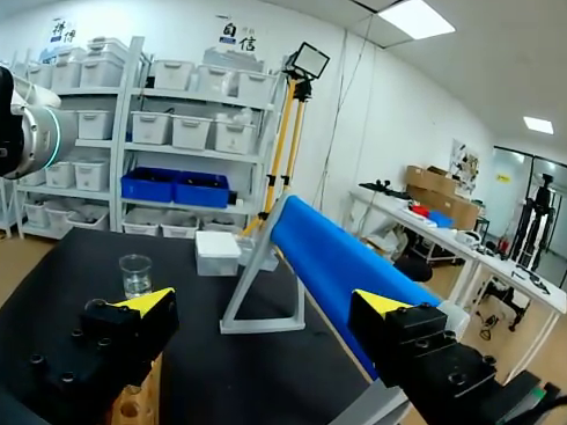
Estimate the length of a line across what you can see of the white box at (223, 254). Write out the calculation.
Actual size ≈ 10.6 cm
Endpoints: (196, 254), (240, 254)
Apparent size = 240 - 196 = 44 px
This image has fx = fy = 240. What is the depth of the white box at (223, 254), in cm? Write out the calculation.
Depth = focal length × actual size / apparent size = 240 × 10.6 / 44 = 57.8 cm
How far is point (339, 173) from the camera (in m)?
2.699
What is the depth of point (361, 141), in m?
2.660
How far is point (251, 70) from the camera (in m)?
2.103
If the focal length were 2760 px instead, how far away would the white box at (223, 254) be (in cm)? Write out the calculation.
Depth = focal length × actual size / apparent size = 2760 × 10.6 / 44 = 664.9 cm
